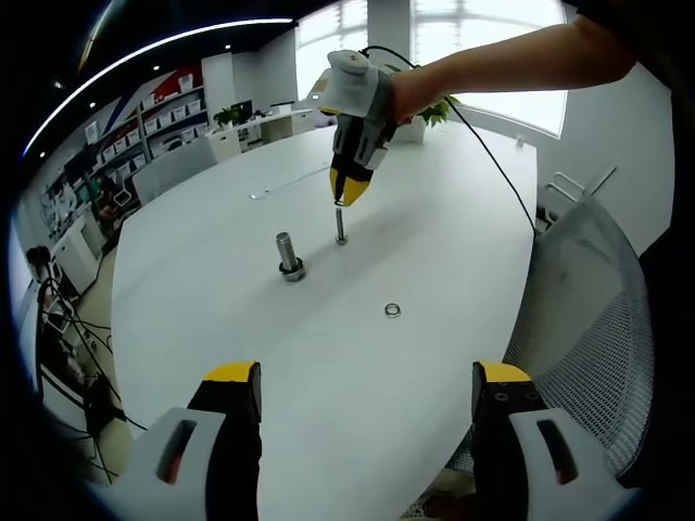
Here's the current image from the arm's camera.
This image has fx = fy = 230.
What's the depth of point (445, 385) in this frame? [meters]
The camera is 0.192 meters from point (445, 385).

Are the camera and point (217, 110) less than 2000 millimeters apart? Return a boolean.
False

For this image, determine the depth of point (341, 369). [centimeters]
Somewhere near 21.0 centimeters.

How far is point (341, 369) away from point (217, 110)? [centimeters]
About 415.6 centimeters.

